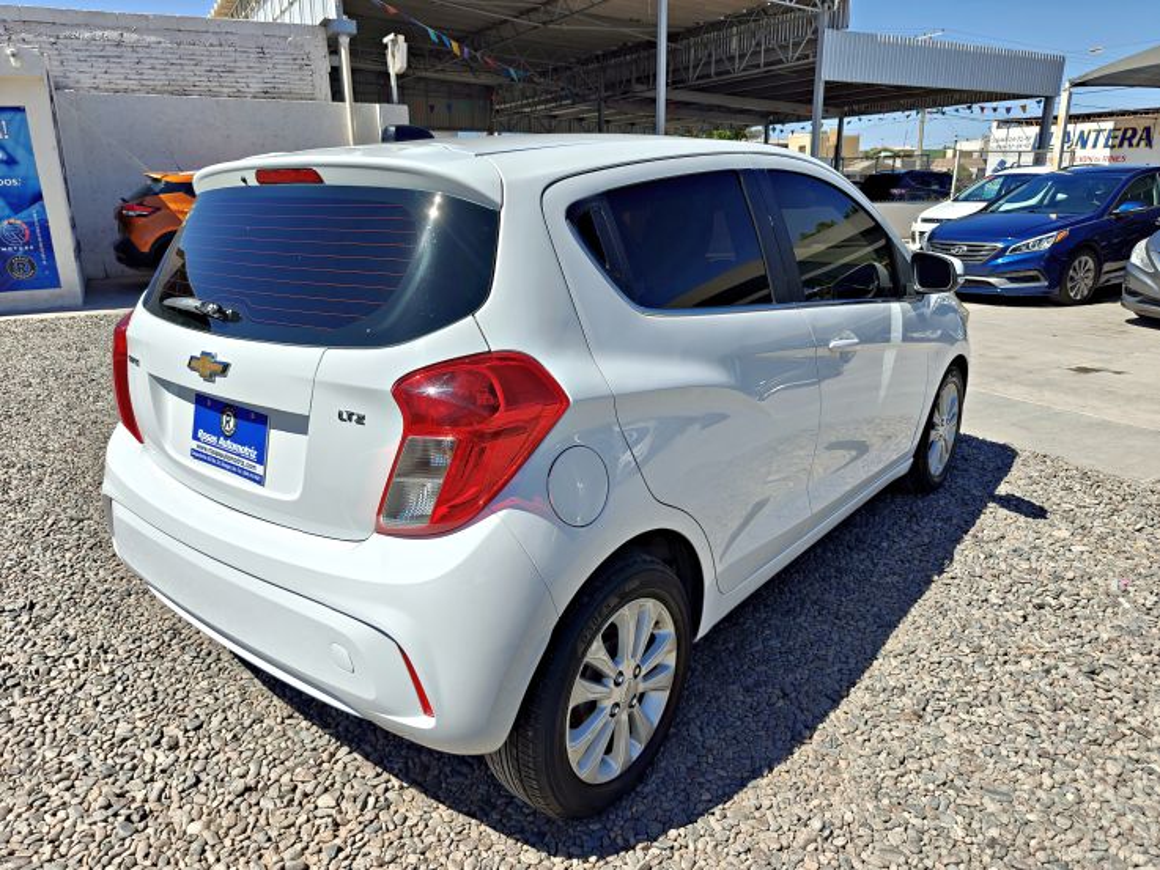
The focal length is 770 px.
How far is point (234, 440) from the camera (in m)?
1.680
